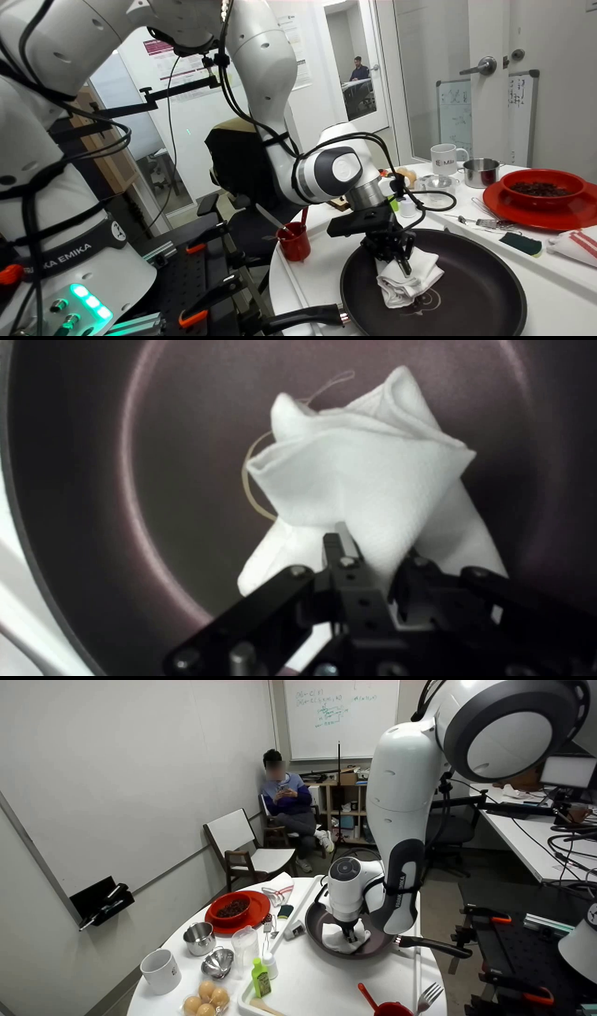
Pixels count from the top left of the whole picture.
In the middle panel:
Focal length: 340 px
Find the distance between the folded white cloth towel at [373, 470] and the camera.
14.0 cm

Checking: how far is the folded white cloth towel at [373, 470] from point [15, 504]?
20.7 cm

Is point [187, 452] more distant from the camera than 10 cm? True or false?
true

What's the camera's distance to point [265, 647]?
10.1 cm

What distance is point [50, 460] from the camera at?
21.7 cm

Looking at this photo, what's the depth of point [15, 504]?
20.2 cm

Is point [353, 601] less than 20 cm out from the lens? True or false?
true

I need to know: is point [424, 592] nearer the camera than point [131, 483] is? True or false?
true

